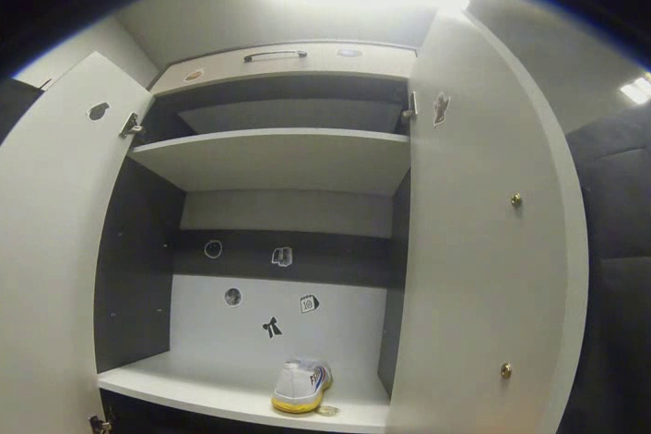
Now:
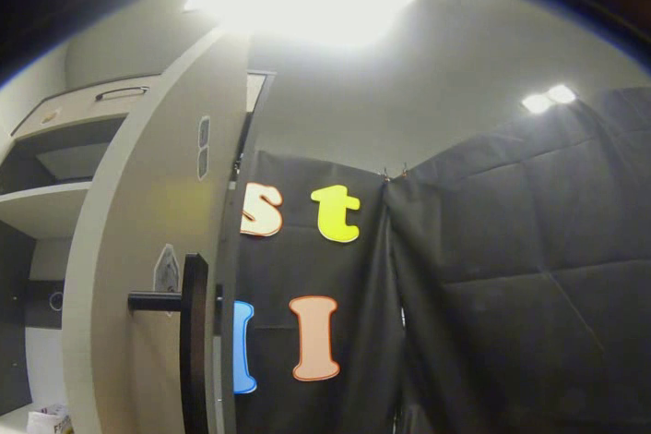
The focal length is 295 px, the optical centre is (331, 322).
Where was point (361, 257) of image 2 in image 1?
hidden
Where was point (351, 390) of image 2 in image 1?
hidden
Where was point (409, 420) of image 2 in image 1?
hidden
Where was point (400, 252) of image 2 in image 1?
hidden
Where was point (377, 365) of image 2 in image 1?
hidden
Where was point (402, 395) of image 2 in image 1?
hidden
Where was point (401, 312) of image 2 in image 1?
hidden
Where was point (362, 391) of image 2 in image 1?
hidden
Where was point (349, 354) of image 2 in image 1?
hidden
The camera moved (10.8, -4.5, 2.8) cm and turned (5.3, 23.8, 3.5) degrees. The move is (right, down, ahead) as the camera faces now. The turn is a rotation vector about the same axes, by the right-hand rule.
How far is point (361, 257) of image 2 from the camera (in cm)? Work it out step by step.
Same point in image 1: hidden, so can't triangulate
Depth ≈ 108.6 cm
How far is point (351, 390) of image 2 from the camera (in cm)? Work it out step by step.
Same point in image 1: hidden, so can't triangulate
Depth ≈ 103.1 cm
